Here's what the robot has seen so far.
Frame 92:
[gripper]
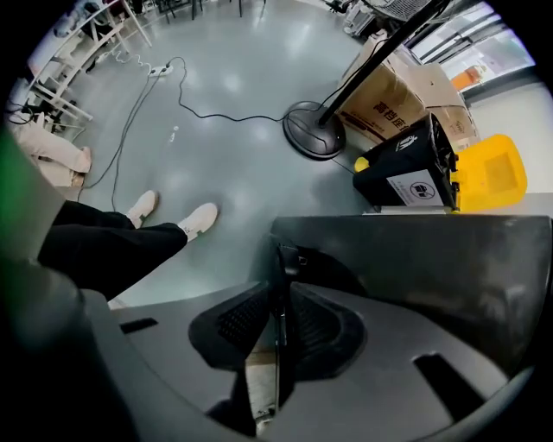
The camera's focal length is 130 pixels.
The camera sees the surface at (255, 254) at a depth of sixty-seven centimetres.
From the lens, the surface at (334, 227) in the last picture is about sixteen centimetres away.
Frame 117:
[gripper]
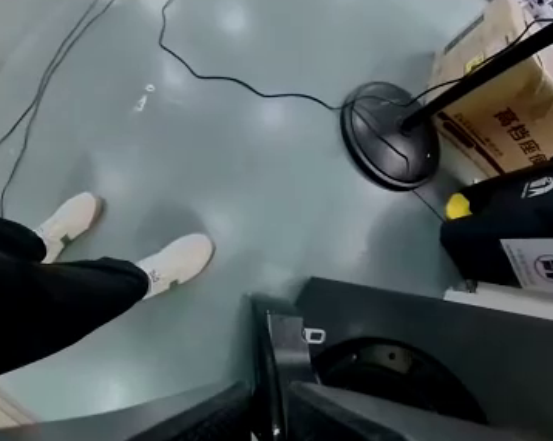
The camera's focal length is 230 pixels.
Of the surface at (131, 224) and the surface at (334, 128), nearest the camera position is the surface at (131, 224).
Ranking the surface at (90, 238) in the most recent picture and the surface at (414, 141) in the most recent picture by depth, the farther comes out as the surface at (414, 141) in the most recent picture.
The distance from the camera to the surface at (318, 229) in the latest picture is seventy-one centimetres.
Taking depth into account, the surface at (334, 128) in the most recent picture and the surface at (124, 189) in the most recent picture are sixty-eight centimetres apart.
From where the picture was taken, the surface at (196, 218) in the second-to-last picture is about fifty-seven centimetres away.
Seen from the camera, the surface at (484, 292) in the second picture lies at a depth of seventy centimetres.
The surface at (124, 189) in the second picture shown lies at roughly sixty-two centimetres from the camera.
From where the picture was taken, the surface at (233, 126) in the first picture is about sixty-one centimetres away.
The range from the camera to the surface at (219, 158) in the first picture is sixty-one centimetres.
